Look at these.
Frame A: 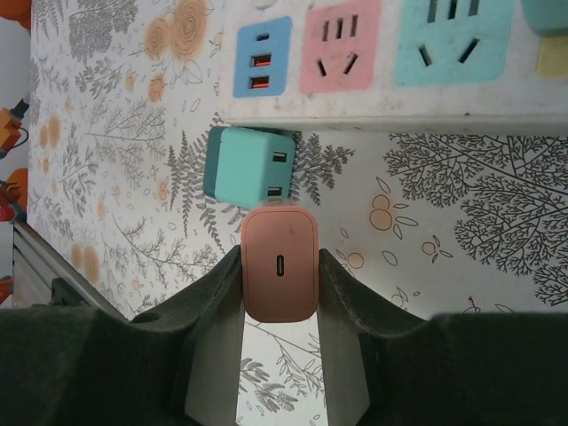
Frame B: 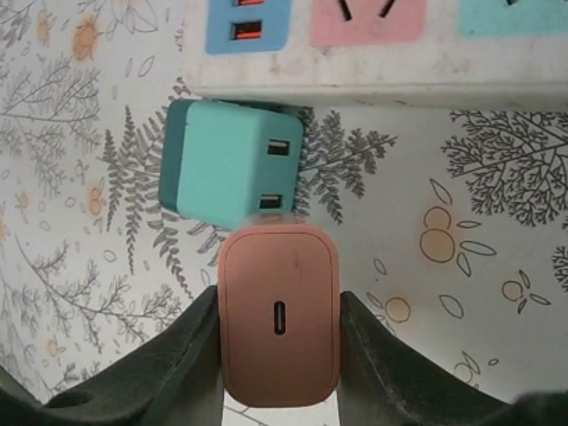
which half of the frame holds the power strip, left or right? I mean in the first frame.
right
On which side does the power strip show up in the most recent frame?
right
